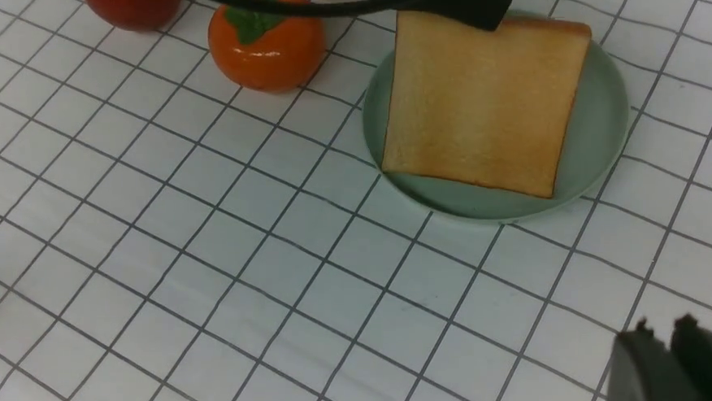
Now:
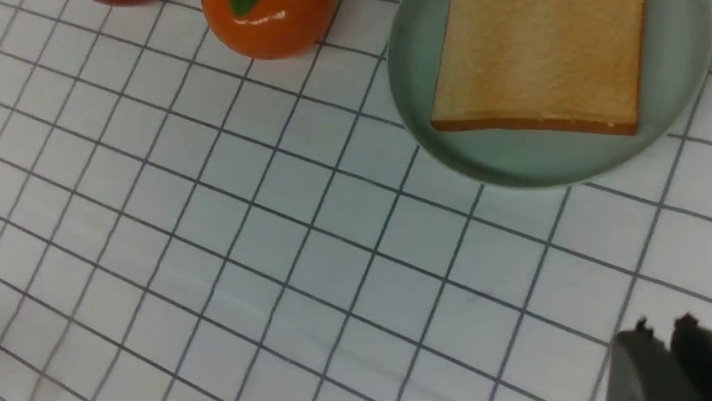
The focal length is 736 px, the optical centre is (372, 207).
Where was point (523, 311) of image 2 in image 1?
[449, 321]
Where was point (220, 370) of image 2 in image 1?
[157, 348]
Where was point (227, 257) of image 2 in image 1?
[183, 250]
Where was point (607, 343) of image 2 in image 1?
[519, 352]
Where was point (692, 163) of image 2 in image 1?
[601, 221]
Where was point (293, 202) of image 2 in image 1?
[255, 211]
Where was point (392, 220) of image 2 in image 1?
[344, 236]
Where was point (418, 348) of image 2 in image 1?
[353, 344]
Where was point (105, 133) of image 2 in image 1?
[82, 132]
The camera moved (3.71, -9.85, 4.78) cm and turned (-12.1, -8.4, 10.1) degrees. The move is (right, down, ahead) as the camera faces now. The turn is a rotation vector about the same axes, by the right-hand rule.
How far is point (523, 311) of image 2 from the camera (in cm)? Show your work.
Match in image 1: (449, 321)
Lens distortion: small
With the camera's turn undone = (449, 321) rotated by (12.1, 8.4, -10.1) degrees = (565, 141)
Parallax in y = 141 - 311 = -170 px
Pixels from centre = 141 - 207 = -66 px
Depth = (focal length * move down - pixels from centre * move ahead) / parallax = (736 * (-9.85) - (-66) * 4.78) / (-170) = (-7249.6 - (-315.48)) / (-170) = -6934.12 / (-170) = 40.8 cm
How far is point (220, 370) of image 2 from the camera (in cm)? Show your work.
Match in image 1: (157, 348)
Lens distortion: small
With the camera's turn undone = (157, 348) rotated by (12.1, 8.4, -10.1) degrees = (286, 214)
Parallax in y = 214 - 370 = -156 px
Pixels from centre = 214 - 207 = 7 px
Depth = (focal length * move down - pixels from centre * move ahead) / parallax = (736 * (-9.85) - 7 * 4.78) / (-156) = (-7249.6 - 33.46) / (-156) = -7283.06 / (-156) = 46.7 cm
